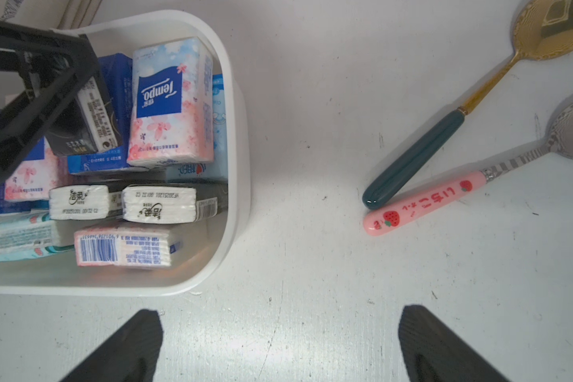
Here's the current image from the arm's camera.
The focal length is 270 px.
In the gripper frame, what is the left/right and up/down move toward the green handle at <416, 158>? I need it in cm. A rough figure will do. Answer in JSON. Use signs: + is right and down.
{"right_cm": 11, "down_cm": -1}
I need to center on the pink-handled spoon at <440, 200>. Shift left or right? Answer in JSON.
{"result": "right"}
Forward distance along the approach axis, fingertips to the green handle at <416, 158>? I need it in cm. A rough figure will do. Answer in JSON.
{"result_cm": 11}
Robot, how far forward along the approach axis is the pink-handled spoon at <440, 200> from your fingertips? I need it in cm. A rough figure will do. Answer in JSON.
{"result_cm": 9}
